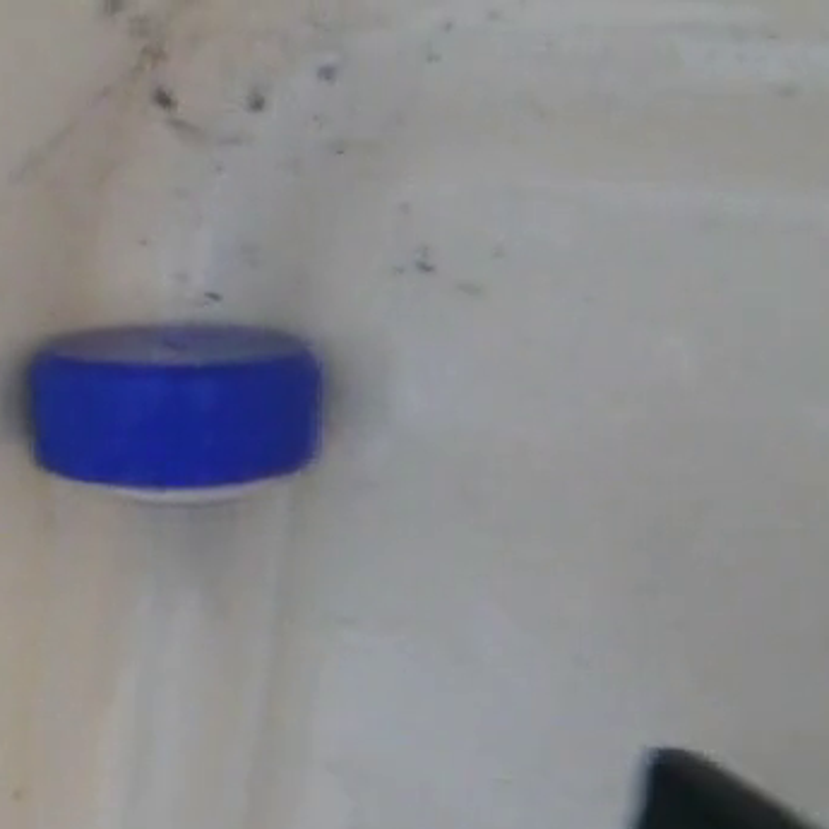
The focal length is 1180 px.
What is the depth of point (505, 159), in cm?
13.2
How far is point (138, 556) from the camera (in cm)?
15.3
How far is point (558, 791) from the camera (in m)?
0.146
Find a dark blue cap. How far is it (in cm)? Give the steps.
Pixel: (150, 407)
Opposite edges: (32, 408), (320, 408)
Size in the image = 320 - 32 = 288 px
Actual size ≈ 3.3 cm
Depth = focal length * actual size / size in the image = 1180 * 3.3 / 288 = 13.5 cm
